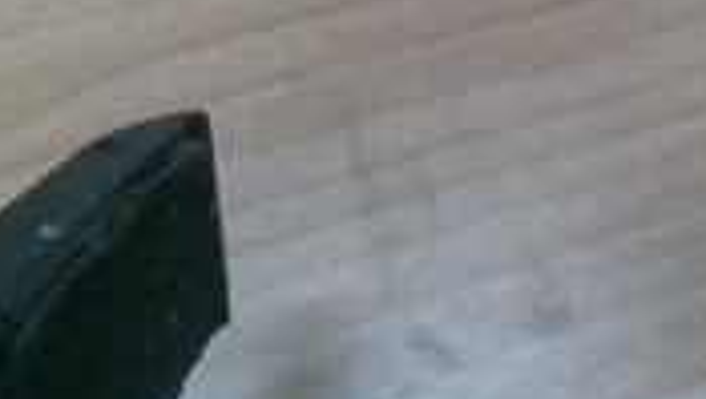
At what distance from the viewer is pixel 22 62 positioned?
151 millimetres

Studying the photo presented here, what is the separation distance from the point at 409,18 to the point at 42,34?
0.198 feet

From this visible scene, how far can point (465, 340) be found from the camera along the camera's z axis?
12.1cm

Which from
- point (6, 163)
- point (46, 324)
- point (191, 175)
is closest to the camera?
point (46, 324)

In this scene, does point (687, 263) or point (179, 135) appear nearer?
point (179, 135)

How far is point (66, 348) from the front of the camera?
72 mm

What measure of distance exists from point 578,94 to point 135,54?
0.072 meters

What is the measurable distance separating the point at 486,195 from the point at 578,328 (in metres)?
0.024

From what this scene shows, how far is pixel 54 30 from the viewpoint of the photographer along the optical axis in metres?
0.153

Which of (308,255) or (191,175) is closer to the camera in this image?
(191,175)

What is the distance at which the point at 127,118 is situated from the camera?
0.473 feet

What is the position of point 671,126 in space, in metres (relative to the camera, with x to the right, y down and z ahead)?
(0.049, -0.011, 0.130)

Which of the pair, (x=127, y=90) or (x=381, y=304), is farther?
(x=127, y=90)

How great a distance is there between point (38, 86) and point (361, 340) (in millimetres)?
68

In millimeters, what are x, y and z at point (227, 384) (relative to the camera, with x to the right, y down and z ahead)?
(-16, 24, 124)

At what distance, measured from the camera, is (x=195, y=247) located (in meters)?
0.092

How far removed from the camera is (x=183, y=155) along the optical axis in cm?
8.8

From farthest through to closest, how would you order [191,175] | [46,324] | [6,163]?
[6,163] > [191,175] > [46,324]

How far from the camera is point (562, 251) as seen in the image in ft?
0.407

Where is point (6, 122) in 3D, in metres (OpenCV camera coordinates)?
(-0.053, -0.012, 0.147)

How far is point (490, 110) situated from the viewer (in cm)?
13.5

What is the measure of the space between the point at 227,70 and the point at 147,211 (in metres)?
0.067
